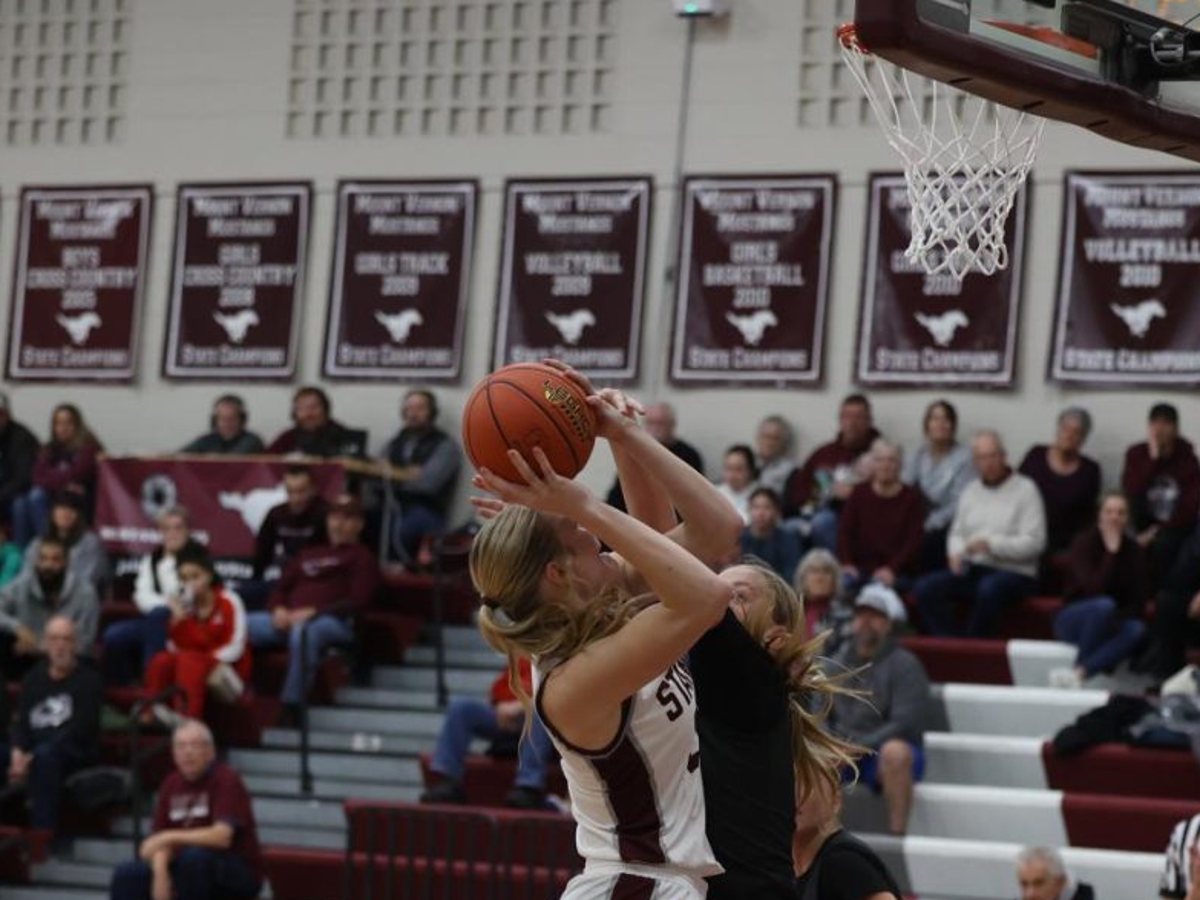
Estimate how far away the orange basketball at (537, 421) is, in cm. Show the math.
Edge pixels: (461, 426), (597, 426)
Real size ≈ 23.9 cm
Size in pixels = 597 - 461 = 136 px
Focal length ≈ 2740 px
Distance from the camera = focal length · real size / size in pixels = 2740 · 23.9 / 136 = 481.5 cm
